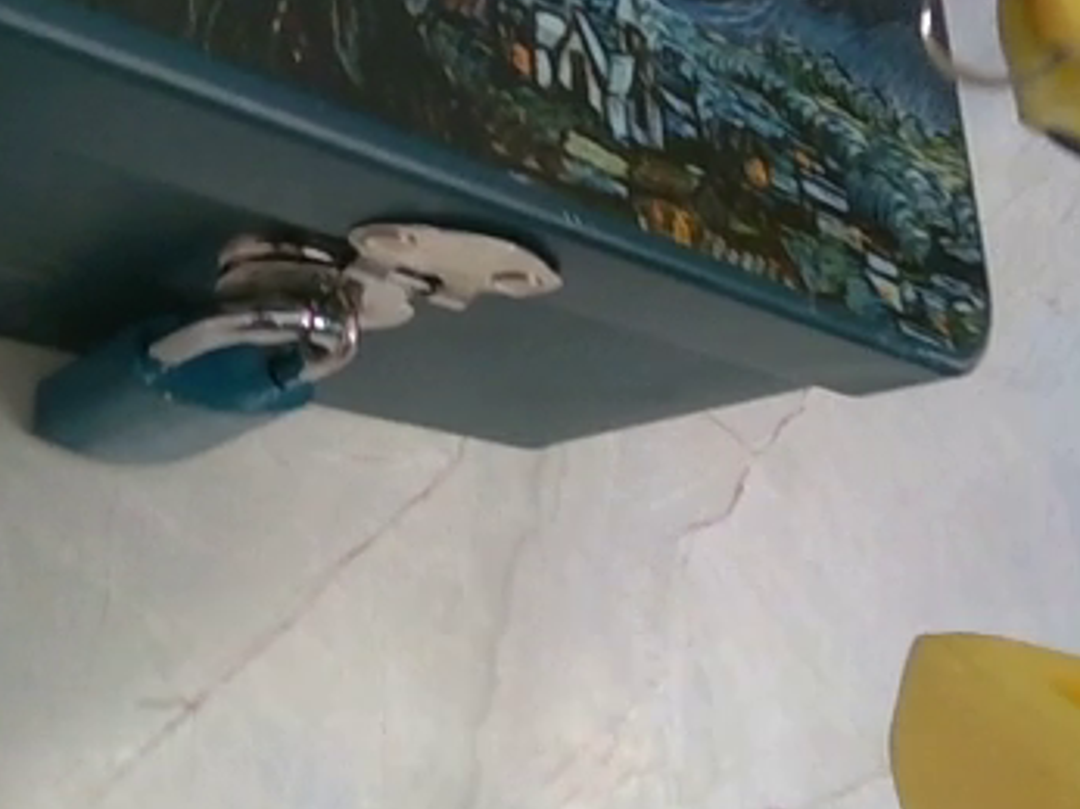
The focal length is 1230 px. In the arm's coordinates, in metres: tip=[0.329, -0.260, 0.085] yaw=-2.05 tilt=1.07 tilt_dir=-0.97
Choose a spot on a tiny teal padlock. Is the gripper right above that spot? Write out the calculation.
Tiny teal padlock: pixel (169, 390)
Spot straight below the gripper: (20, 736)
Gap right in the picture ≈ 0.001 m
Gap up in the picture ≈ 0.035 m
Picture right, in the arm's axes = (cos(yaw), sin(yaw)) = (cos(-2.05), sin(-2.05)) = (-0.461, -0.887)
Picture up, in the arm's axes = (-sin(yaw), cos(yaw)) = (0.887, -0.461)
Move = gap right × picture right + gap up × picture up = 0.001 × (-0.461, -0.887) + 0.035 × (0.887, -0.461) = (0.031, -0.017) m
New position = tip + move = (0.329, -0.260) + (0.031, -0.017) = (0.360, -0.277) m
Length of the move = √(0.031² + (-0.017)²) = 0.035 m
Lined up (within 0.02 m)? 0.035 ≥ 0.02, so no
